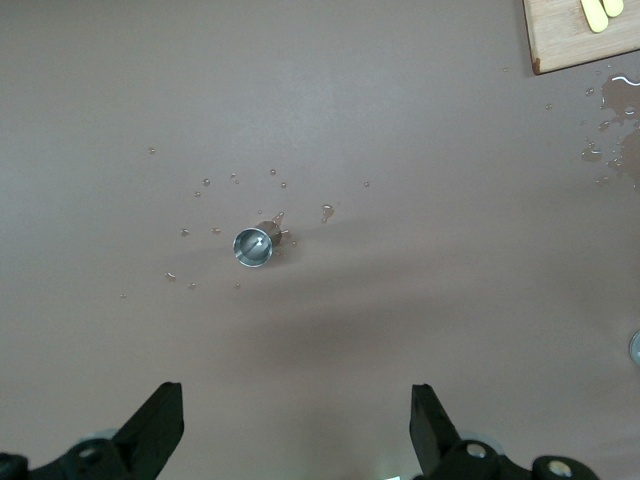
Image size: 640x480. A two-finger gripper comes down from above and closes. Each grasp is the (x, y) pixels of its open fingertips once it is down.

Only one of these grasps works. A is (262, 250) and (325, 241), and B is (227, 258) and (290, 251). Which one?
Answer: B

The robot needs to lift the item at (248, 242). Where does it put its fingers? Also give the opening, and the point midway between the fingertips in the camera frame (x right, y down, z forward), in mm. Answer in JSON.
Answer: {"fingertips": [[238, 224], [275, 262]], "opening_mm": 68, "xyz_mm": [-87, 0, 504]}

